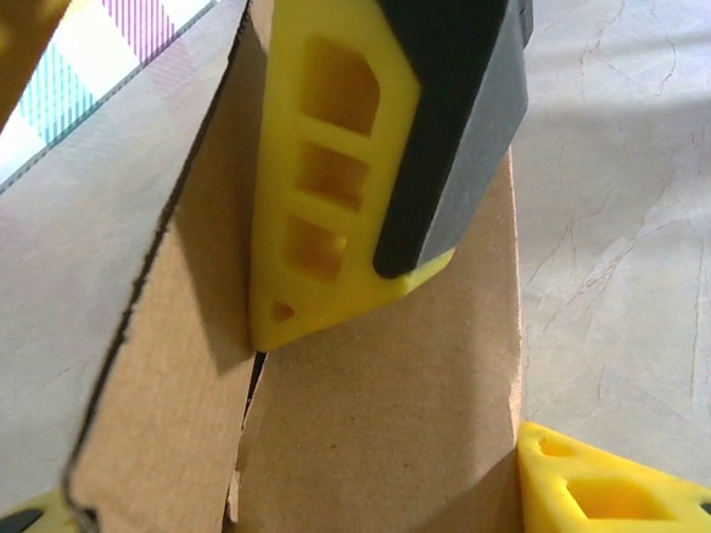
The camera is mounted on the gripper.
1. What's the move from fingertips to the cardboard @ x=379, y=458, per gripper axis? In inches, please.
0.1 inches to the right, 0.6 inches up and 0.5 inches back, relative to the hand.
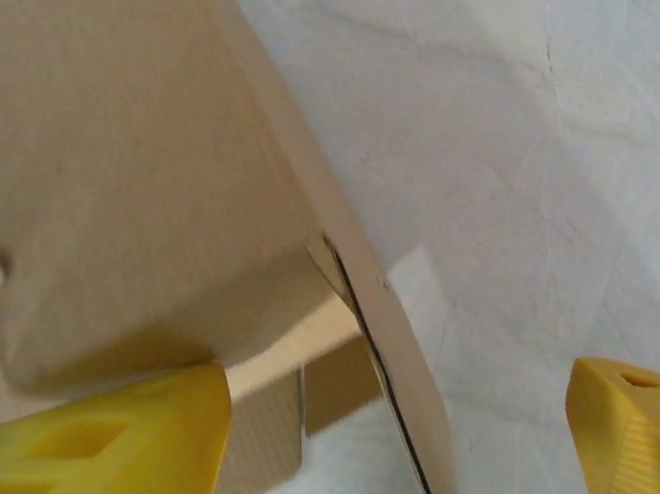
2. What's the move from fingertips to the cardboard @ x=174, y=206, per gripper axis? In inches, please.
1.3 inches to the left, 1.6 inches up and 0.1 inches back, relative to the hand.
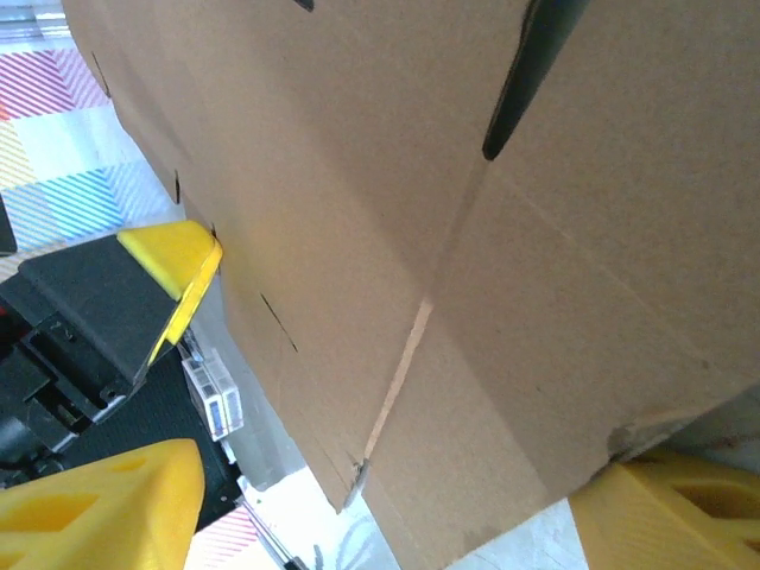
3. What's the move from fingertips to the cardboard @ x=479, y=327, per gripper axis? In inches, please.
0.8 inches to the right, 0.8 inches up and 0.7 inches forward, relative to the hand.
